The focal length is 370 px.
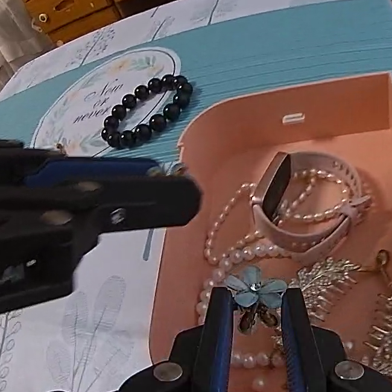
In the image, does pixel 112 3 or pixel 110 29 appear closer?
pixel 110 29

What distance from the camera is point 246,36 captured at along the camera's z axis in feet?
1.23

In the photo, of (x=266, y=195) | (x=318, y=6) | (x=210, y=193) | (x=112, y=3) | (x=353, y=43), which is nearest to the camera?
(x=266, y=195)

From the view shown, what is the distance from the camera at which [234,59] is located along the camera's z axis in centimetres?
35.5

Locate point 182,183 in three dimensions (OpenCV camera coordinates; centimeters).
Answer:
(-0.5, -0.4, 13.4)

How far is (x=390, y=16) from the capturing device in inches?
12.14

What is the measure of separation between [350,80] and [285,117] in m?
0.05

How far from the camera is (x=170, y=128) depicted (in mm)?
322

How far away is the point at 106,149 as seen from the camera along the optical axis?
1.136 feet

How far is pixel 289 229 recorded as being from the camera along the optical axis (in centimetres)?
20.9

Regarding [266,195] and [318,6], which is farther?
[318,6]

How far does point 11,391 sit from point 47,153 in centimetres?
20.2

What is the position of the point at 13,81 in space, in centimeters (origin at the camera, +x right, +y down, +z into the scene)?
(-36.9, -22.6, 64.6)

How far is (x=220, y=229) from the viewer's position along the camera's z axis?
22.9 centimetres

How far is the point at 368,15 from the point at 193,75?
0.20 meters

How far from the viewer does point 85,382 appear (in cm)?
20.7

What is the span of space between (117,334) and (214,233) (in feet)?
0.30

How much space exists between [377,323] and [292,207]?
0.09m

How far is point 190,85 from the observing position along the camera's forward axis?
33.6cm

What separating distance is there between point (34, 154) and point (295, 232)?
146 mm

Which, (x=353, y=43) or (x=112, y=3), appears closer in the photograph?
(x=353, y=43)

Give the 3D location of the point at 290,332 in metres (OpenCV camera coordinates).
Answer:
(0.024, 0.036, 0.091)

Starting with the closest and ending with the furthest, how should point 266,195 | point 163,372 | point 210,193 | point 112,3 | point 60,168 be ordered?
point 163,372, point 60,168, point 266,195, point 210,193, point 112,3
